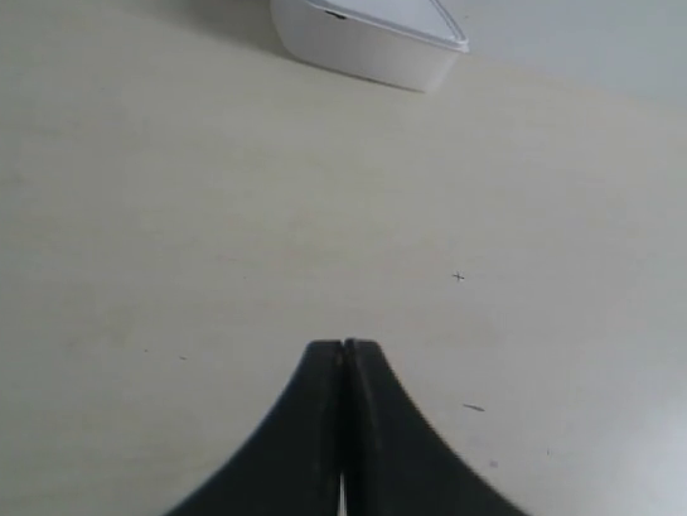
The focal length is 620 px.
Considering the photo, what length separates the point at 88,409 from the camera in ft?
0.89

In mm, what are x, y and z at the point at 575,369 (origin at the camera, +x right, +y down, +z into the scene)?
(153, 73, 417)

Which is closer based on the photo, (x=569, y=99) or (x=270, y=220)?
(x=270, y=220)

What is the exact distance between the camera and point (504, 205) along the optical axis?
1.746 feet

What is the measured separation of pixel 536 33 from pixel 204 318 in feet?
2.05

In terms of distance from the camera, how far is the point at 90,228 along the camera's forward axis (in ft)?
1.11

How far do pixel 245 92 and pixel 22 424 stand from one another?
0.32 metres

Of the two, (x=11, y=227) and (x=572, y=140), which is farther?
(x=572, y=140)

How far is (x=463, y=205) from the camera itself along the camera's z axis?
0.51m

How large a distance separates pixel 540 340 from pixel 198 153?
263 mm

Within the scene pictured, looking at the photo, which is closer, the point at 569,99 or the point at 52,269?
the point at 52,269

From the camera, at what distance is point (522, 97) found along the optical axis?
0.73 m

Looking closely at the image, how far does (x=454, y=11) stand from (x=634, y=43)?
0.901 ft

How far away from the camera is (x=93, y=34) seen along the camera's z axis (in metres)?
0.47

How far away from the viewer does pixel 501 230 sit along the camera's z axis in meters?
0.50

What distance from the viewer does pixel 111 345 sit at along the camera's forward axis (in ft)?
0.97

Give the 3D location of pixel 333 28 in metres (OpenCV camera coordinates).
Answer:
(-0.009, -0.205, 0.544)

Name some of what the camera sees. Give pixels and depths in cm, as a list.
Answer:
- white container (364, 20): 54.3 cm
